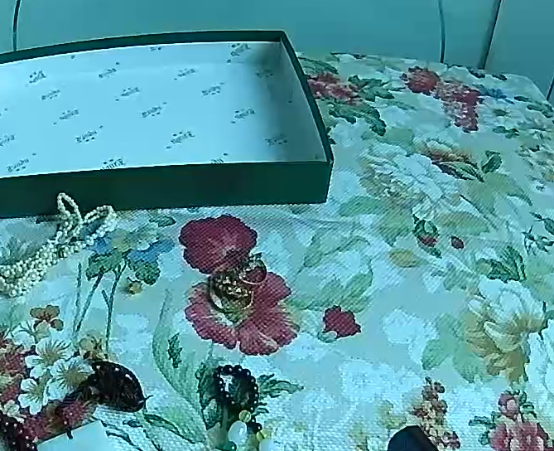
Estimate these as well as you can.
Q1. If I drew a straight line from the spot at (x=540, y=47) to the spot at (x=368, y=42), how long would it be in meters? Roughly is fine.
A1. Approximately 0.25 meters

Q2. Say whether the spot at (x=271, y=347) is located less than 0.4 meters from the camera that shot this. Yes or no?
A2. Yes

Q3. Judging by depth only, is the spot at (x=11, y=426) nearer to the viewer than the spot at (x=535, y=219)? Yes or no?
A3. Yes

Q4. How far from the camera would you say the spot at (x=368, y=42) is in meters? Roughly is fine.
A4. Approximately 0.56 meters

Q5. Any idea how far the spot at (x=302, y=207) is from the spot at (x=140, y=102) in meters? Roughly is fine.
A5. Approximately 0.18 meters

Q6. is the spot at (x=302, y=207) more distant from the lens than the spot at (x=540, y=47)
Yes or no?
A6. No

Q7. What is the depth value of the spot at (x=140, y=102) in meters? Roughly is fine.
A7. Approximately 0.42 meters

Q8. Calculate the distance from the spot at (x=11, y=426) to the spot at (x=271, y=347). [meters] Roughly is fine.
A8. Approximately 0.14 meters

